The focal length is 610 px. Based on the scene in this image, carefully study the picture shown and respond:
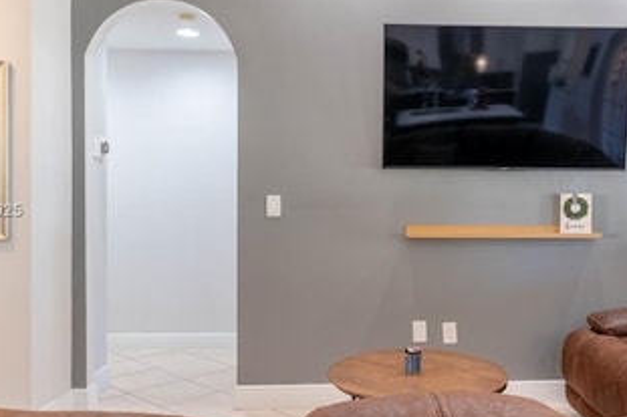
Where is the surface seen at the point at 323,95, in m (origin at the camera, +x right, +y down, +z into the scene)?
(0.08, -0.66, 3.63)

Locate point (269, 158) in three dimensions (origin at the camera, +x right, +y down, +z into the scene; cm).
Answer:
(-23, -29, 366)

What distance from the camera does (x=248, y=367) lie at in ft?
12.1

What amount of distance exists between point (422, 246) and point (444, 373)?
123 cm

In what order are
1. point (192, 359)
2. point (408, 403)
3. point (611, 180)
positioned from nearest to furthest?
point (408, 403), point (611, 180), point (192, 359)

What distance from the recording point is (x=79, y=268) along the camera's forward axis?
3.76 metres

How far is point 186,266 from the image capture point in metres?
5.26

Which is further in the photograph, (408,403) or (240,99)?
(240,99)

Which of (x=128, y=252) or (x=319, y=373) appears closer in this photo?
(x=319, y=373)

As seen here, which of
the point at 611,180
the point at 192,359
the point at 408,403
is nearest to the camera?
the point at 408,403

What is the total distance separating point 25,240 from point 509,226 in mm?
2607

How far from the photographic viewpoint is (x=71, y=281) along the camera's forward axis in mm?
3745

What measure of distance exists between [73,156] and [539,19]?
2.85 m

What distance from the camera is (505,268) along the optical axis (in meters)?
3.57

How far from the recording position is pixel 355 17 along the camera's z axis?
11.8 ft

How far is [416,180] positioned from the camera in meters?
3.60

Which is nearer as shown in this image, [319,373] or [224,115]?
[319,373]

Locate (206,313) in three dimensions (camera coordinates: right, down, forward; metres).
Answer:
(-0.84, 0.87, 5.23)

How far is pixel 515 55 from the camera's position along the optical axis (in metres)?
3.47

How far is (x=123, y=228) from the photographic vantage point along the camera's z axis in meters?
5.29

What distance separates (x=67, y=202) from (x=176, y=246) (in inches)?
64.2

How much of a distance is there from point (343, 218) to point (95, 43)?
1747 millimetres

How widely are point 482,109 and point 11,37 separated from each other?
251 cm
